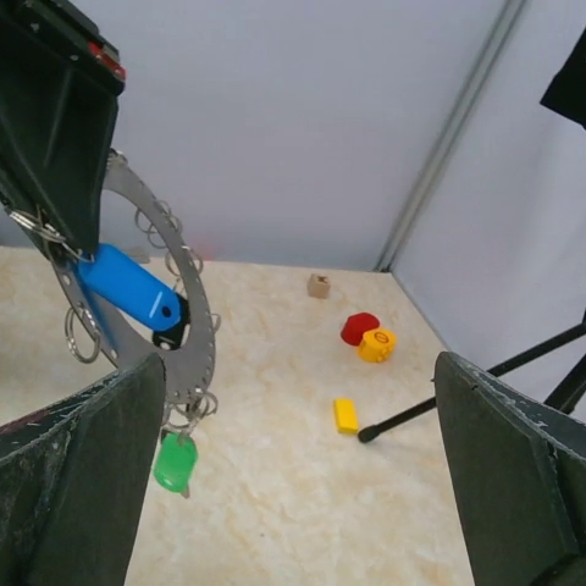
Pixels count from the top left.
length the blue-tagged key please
4 centimetres or so.

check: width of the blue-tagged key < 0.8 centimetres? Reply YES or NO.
NO

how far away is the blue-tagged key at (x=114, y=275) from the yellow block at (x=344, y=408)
My estimate is 53 centimetres.

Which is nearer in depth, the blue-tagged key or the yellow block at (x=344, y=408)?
The blue-tagged key is closer to the camera.

